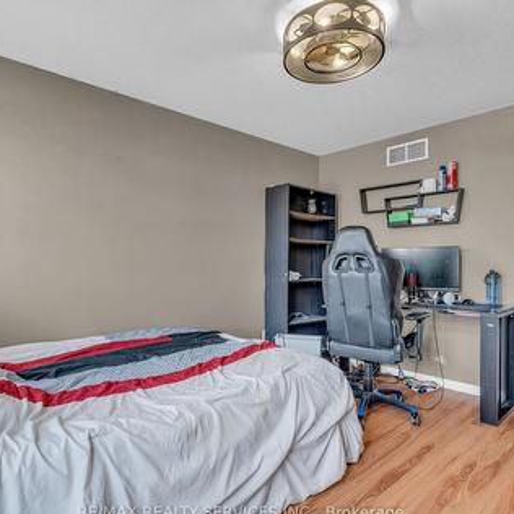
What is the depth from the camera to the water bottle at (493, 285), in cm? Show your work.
Edge pixels: (492, 268), (493, 306)
Actual size parallel to the image plane ≈ 31.3 cm
Apparent size = √((493 - 492)² + (306 - 268)²) = 38 px
Focal length ≈ 380 px
Depth = focal length · actual size / apparent size = 380 · 31.3 / 38 = 313.0 cm
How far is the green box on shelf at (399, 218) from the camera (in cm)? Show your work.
Edge pixels: (386, 216), (412, 215)
Actual size parallel to the image plane ≈ 25.3 cm
Apparent size = √((412 - 386)² + (216 - 215)²) = 26 px
Depth = focal length · actual size / apparent size = 380 · 25.3 / 26 = 369.8 cm
